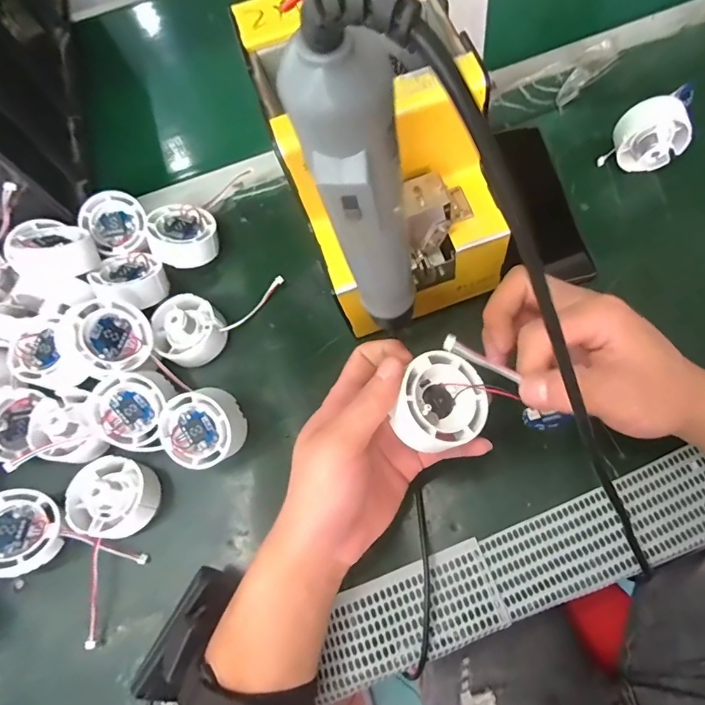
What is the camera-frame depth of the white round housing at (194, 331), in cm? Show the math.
Edges: (152, 331), (227, 332)
Actual size across the line of sight ≈ 6.0 cm
Size in pixels = √((227 − 152)² + (332 − 331)²) = 75 px
Focal length ≈ 460 px
Depth = focal length × actual size ÷ size in pixels = 460 × 6.0 ÷ 75 = 36.8 cm
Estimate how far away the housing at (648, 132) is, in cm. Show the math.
Edges: (653, 96), (652, 171)
Actual size across the line of sight ≈ 6.2 cm
Size in pixels = √((653 − 652)² + (171 − 96)²) = 75 px
Depth = focal length × actual size ÷ size in pixels = 460 × 6.2 ÷ 75 = 38.0 cm
